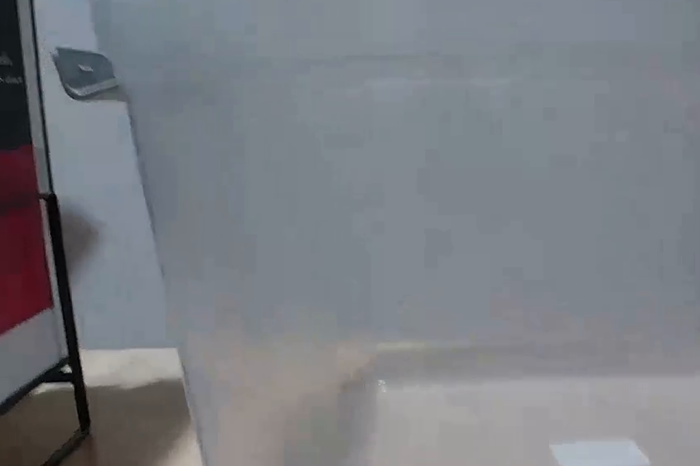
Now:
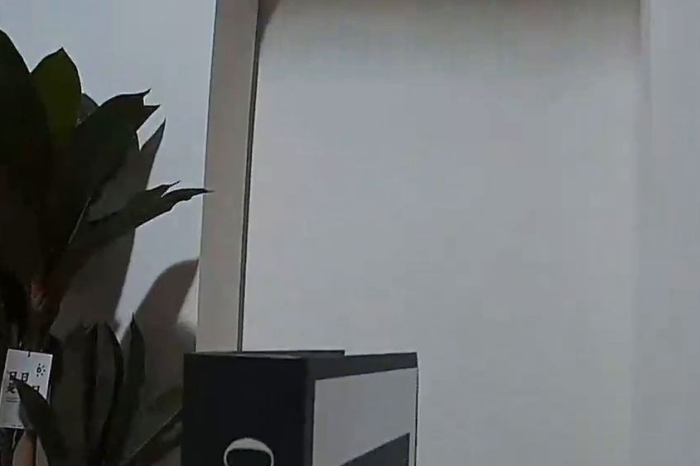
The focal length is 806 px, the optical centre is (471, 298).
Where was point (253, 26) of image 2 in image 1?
out of view
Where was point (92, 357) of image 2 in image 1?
out of view
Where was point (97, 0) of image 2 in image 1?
out of view
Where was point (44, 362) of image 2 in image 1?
out of view
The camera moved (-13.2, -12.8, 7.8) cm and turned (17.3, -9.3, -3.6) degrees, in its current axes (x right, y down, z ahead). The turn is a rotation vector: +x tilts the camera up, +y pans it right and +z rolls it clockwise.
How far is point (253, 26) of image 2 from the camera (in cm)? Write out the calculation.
Same point in image 1: out of view, so can't triangulate
Depth ≈ 162.9 cm
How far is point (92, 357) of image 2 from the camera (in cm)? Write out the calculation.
Same point in image 1: out of view, so can't triangulate
Depth ≈ 132.8 cm
